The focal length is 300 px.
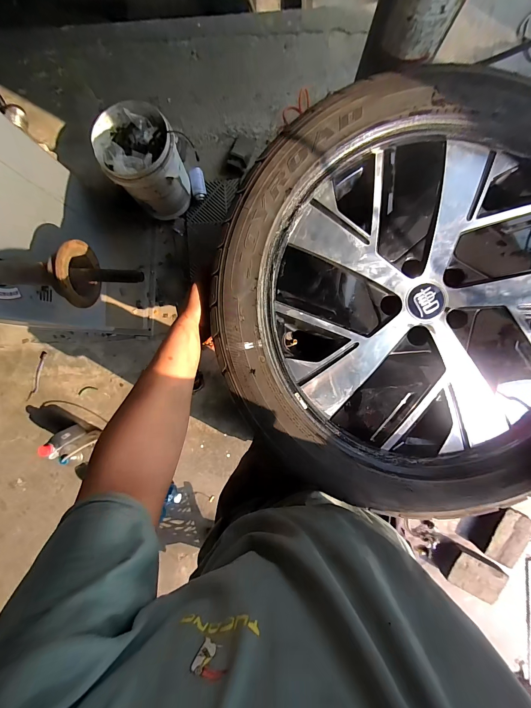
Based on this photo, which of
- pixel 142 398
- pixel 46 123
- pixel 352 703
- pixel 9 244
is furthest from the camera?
pixel 46 123

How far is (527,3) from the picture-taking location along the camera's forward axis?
1.38 m

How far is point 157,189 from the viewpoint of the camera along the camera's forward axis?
114.7cm

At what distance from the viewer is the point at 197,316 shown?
49.5 cm

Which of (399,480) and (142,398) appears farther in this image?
(399,480)

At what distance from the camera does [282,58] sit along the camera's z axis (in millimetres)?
1419

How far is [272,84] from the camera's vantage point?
1436mm

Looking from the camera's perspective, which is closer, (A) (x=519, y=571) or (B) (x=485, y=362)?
(B) (x=485, y=362)

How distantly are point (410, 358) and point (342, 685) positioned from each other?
0.41m

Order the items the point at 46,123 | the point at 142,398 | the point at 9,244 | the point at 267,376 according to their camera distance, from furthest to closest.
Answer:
the point at 46,123 → the point at 9,244 → the point at 267,376 → the point at 142,398

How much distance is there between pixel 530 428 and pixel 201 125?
5.477ft

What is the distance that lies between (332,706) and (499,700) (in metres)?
0.13

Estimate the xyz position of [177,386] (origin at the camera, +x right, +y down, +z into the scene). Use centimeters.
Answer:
(-12.3, 4.5, 41.7)

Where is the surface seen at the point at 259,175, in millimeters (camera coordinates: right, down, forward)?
(-9, -267, 444)

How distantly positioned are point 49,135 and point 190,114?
2.130ft

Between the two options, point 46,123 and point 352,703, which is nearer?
point 352,703

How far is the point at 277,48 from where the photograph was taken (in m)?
1.41

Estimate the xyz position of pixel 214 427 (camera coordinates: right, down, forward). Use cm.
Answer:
(-23.8, 34.7, 139.8)

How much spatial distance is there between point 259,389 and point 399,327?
248 mm

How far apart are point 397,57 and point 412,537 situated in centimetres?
167.7

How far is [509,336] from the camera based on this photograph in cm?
47.1

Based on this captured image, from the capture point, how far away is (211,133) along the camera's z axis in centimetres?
139.8

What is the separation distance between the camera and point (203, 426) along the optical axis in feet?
4.58
